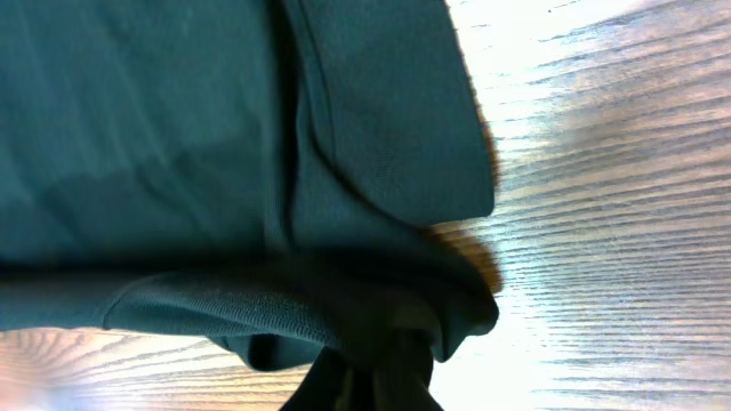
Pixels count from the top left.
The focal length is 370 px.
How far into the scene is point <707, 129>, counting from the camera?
approximately 12.1 centimeters
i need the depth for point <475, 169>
approximately 15.4 centimeters
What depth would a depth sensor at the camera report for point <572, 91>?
approximately 13.2 centimeters
